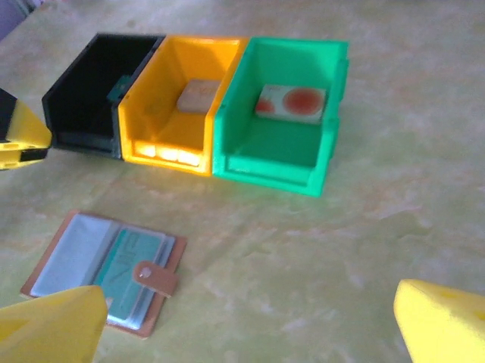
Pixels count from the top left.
Is the orange plastic bin near [164, 136] closer to the image's right edge than to its left edge? no
If this photo were placed immediately to the right of another photo, would the teal credit card near [135, 246] be closer to the join than to this photo's outer edge? yes
